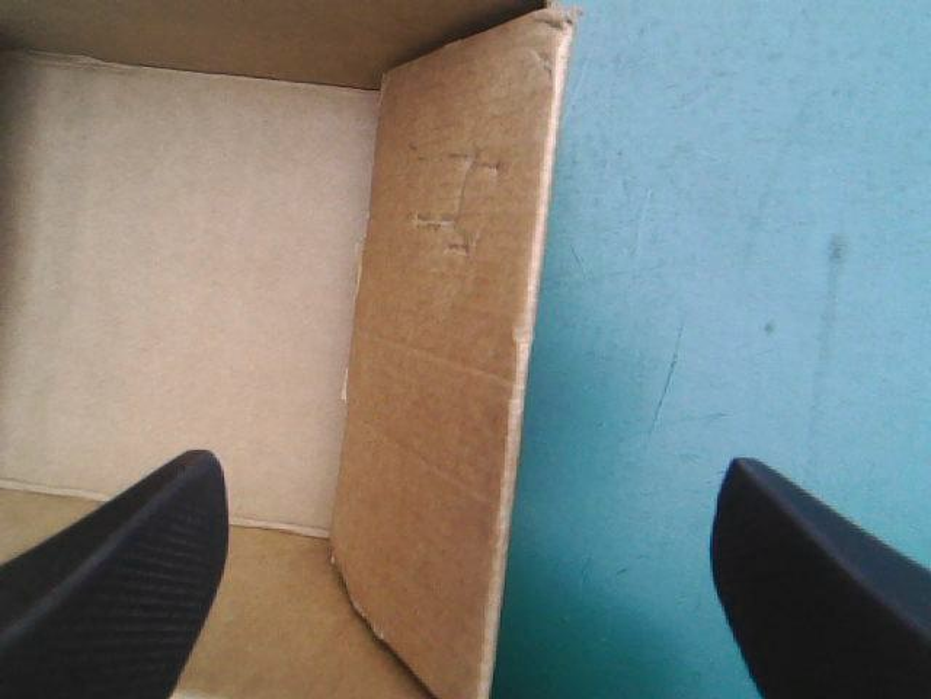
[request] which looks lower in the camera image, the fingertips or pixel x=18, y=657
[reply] pixel x=18, y=657
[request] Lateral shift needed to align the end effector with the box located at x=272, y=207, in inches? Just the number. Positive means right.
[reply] -3.1
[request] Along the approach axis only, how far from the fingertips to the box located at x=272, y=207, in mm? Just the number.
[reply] 182
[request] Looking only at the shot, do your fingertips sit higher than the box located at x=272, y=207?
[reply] no
